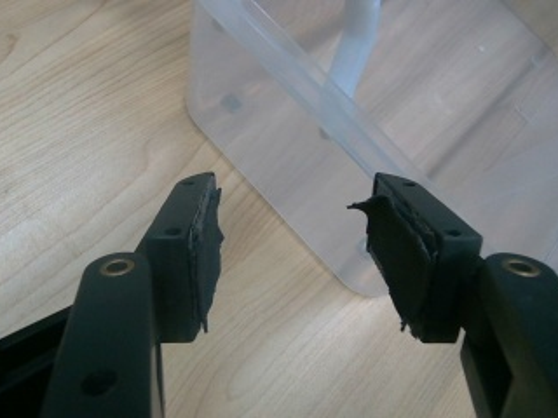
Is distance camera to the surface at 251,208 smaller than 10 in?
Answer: Yes
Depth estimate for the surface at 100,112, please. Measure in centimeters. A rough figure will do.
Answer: 21 cm
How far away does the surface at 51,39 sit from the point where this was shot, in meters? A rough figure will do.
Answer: 0.21 m
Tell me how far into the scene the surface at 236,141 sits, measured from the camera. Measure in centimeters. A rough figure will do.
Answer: 20 cm
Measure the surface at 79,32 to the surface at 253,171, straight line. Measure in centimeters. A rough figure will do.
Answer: 14 cm
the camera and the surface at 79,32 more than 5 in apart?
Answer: Yes
